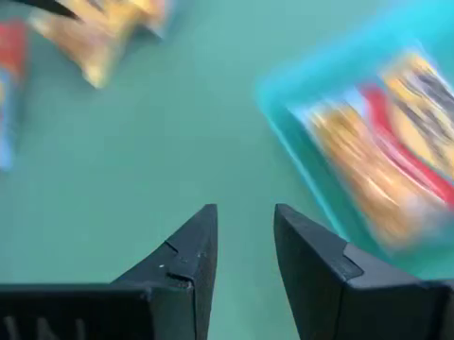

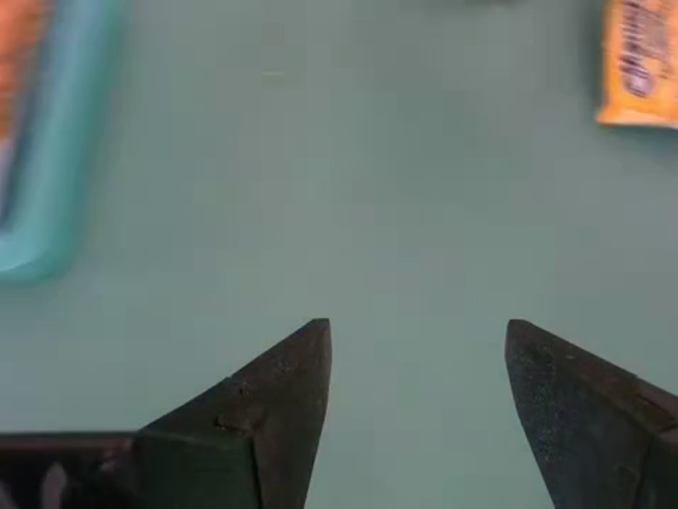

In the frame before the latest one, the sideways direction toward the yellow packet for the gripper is right.
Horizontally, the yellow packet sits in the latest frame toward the right.
